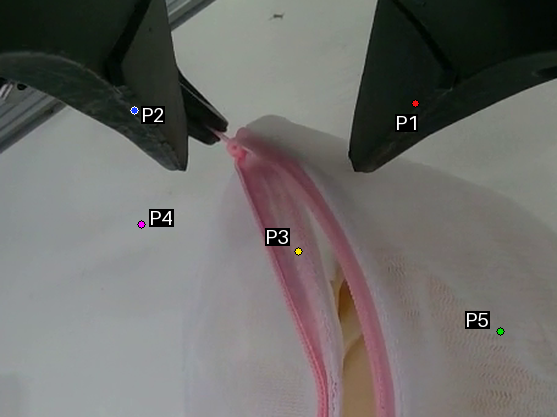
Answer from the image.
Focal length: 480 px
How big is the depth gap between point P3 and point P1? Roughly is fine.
6 centimetres
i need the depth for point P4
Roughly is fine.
42 centimetres
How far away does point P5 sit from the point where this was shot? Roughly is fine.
21 centimetres
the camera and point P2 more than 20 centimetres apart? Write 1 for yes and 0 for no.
0
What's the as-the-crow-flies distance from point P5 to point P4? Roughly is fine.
30 centimetres
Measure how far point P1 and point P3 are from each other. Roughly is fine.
8 centimetres
